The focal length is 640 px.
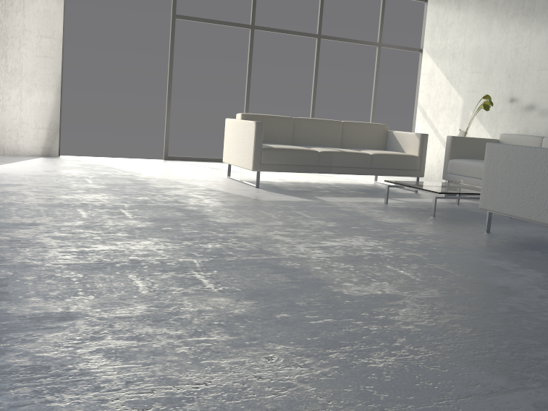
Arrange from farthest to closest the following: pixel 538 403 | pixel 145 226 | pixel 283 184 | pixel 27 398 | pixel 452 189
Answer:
pixel 283 184
pixel 452 189
pixel 145 226
pixel 538 403
pixel 27 398

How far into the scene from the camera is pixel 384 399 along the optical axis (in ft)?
5.14

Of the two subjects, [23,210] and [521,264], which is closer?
[521,264]

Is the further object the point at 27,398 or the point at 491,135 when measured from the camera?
the point at 491,135

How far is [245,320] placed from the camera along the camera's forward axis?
2088 mm

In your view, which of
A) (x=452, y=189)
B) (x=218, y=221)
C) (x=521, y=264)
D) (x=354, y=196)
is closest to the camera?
(x=521, y=264)

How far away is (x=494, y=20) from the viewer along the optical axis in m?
6.88

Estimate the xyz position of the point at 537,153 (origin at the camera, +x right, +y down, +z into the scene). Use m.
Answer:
(1.56, -0.31, 3.76)

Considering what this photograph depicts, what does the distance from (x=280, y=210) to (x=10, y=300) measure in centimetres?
257

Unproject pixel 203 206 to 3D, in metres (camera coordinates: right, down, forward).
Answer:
(-0.48, 0.01, 4.43)

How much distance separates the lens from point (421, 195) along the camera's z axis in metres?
6.22

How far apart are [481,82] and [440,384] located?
5972 mm

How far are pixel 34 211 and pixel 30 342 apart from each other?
2.14m

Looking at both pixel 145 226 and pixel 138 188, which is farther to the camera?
pixel 138 188

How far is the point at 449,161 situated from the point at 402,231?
2.52m

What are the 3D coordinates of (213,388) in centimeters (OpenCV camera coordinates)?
(-14, 44, 156)

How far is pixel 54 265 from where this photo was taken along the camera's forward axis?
2583mm

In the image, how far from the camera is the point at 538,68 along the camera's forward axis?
6310mm

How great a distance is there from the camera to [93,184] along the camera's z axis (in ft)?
17.0

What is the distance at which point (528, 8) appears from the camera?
6.43m

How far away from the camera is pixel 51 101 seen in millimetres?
7163

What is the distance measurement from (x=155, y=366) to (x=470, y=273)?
180cm

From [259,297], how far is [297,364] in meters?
0.62
